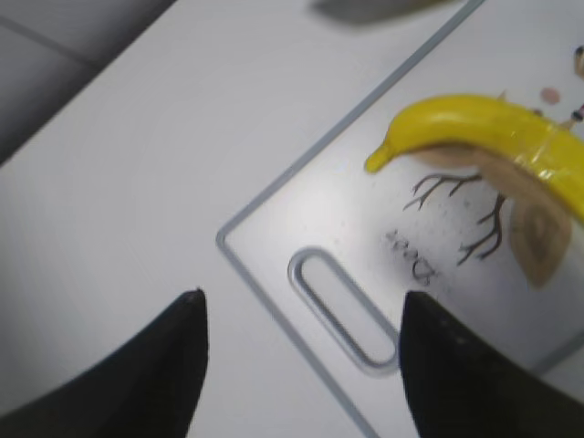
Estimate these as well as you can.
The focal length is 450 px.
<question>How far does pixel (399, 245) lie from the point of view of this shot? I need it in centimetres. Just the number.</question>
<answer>32.5</answer>
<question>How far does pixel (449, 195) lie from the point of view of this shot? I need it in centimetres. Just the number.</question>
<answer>31.7</answer>
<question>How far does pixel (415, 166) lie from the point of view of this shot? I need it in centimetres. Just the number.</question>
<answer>32.4</answer>
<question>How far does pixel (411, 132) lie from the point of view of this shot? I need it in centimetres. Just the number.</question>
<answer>30.2</answer>
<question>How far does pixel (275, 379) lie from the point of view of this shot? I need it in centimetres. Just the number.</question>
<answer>35.0</answer>
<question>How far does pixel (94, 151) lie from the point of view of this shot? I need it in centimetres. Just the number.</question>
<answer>40.4</answer>
